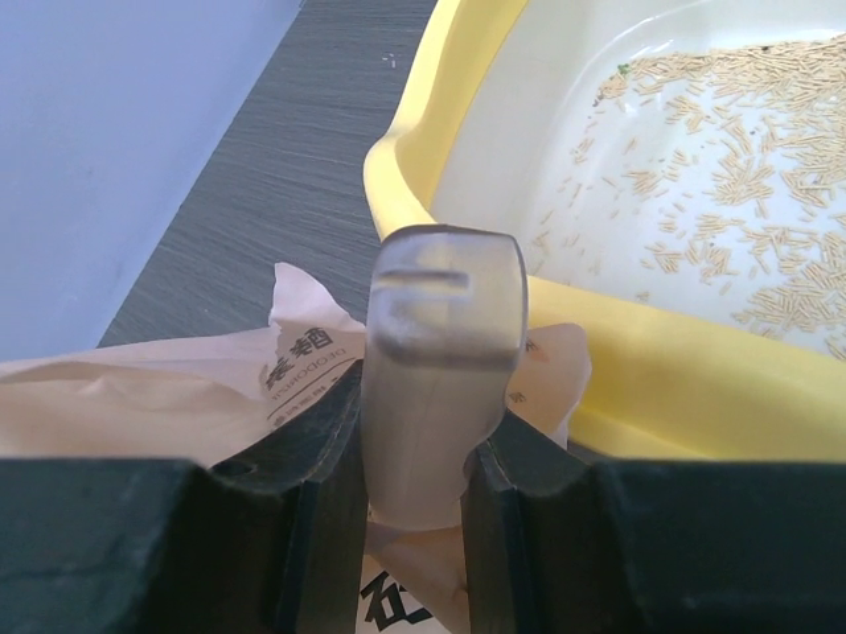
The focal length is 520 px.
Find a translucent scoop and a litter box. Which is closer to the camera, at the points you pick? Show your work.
Translucent scoop: pixel (447, 291), depth ~ 8.9 cm
Litter box: pixel (533, 131), depth ~ 31.3 cm
Comparison: 8.9 < 31.3
Answer: translucent scoop
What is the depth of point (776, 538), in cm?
3.2
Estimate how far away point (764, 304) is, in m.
0.247
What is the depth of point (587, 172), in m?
0.314
